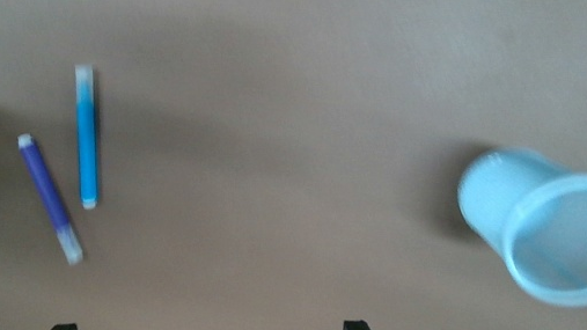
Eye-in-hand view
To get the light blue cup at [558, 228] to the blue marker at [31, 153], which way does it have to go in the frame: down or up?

up

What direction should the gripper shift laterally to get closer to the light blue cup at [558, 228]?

right

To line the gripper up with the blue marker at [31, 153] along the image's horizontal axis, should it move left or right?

left

